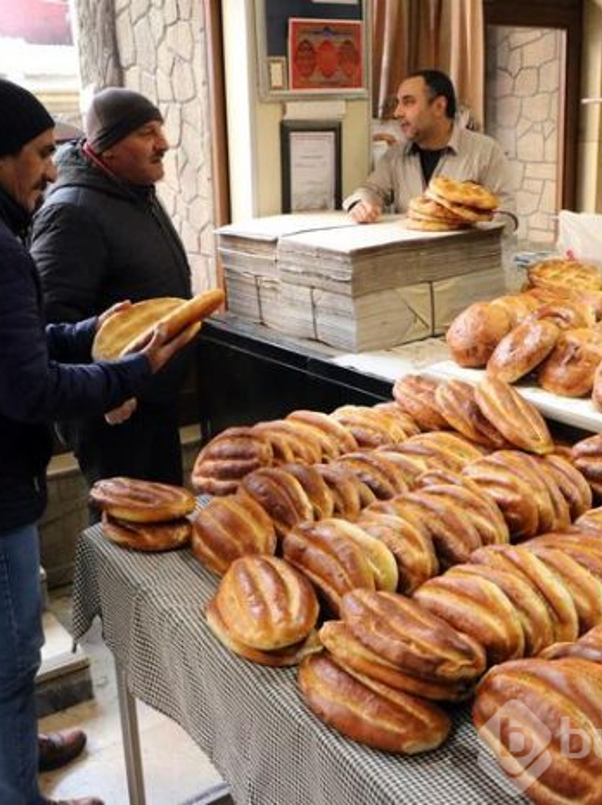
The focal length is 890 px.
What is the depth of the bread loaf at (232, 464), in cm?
192.6
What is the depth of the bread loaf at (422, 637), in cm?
125.8
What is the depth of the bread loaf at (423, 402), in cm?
218.2
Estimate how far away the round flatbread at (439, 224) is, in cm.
281.1
